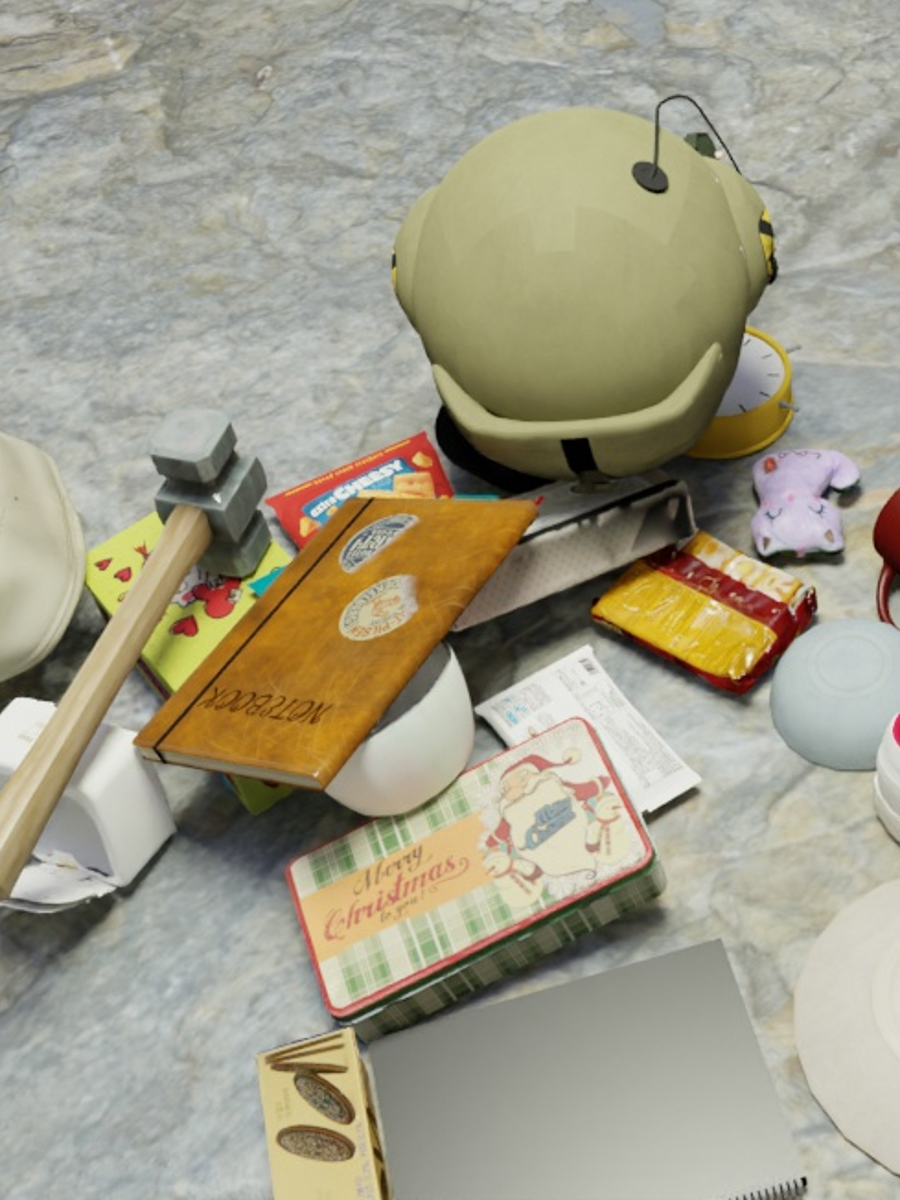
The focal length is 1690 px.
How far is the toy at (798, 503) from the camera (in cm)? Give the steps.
Edge pixels: (752, 478), (860, 478)
Real size ≈ 7.4 cm
Size in the image = 860 - 752 = 108 px
Distance = focal length · real size / size in the image = 1690 · 7.4 / 108 = 115.8 cm
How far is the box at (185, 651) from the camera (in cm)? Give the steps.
Edge pixels: (114, 535), (291, 794)
Real size ≈ 20.9 cm
Size in the image = √((291 - 114)² + (794 - 535)²) = 314 px
Distance = focal length · real size / size in the image = 1690 · 20.9 / 314 = 112.5 cm
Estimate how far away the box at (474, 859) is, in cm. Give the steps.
Edge pixels: (311, 962), (629, 797)
Real size ≈ 20.8 cm
Size in the image = √((629 - 311)² + (962 - 797)²) = 358 px
Distance = focal length · real size / size in the image = 1690 · 20.8 / 358 = 98.2 cm
